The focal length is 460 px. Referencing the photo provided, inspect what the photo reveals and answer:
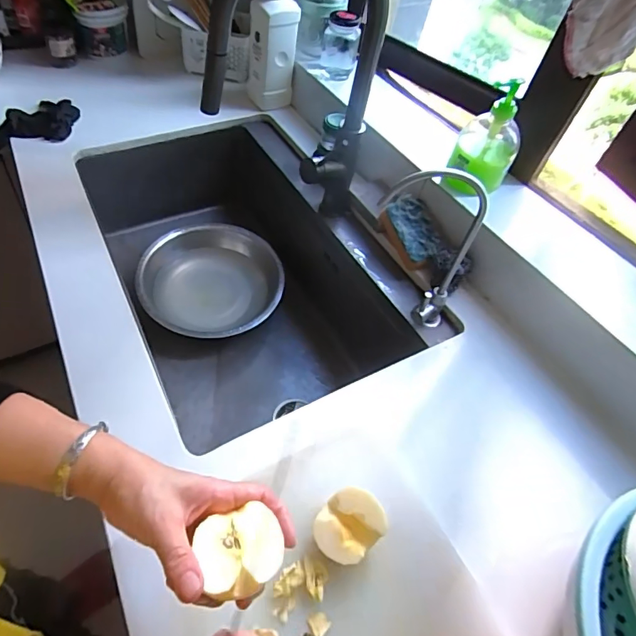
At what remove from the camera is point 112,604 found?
1.086 meters

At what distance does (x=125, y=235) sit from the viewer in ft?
3.185

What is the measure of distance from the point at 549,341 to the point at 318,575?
0.439 metres

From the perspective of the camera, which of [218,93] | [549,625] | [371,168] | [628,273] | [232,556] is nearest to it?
[232,556]

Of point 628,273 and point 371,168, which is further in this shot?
point 371,168

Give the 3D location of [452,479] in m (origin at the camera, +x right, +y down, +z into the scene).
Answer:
(0.138, 0.166, 0.542)

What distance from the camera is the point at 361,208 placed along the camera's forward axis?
2.587 ft

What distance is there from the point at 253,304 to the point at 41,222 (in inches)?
16.13

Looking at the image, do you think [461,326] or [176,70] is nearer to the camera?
[461,326]

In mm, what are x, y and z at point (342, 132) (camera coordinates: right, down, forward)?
(35, -296, 699)

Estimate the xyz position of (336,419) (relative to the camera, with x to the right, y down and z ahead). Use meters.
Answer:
(0.015, 0.110, 0.550)

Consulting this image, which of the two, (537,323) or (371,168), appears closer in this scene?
(537,323)

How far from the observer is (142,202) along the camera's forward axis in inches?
37.29

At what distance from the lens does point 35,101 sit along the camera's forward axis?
0.821 meters

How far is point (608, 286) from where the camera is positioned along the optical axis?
685 mm

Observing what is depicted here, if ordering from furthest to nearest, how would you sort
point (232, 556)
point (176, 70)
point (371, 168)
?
point (176, 70) → point (371, 168) → point (232, 556)

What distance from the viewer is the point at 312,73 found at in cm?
90.9

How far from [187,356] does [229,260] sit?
0.227m

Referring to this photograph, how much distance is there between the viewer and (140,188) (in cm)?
92.2

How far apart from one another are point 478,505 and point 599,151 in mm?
662

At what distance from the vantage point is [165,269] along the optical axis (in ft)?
2.938

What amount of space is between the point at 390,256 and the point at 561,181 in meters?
0.378

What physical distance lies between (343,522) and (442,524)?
0.385 feet
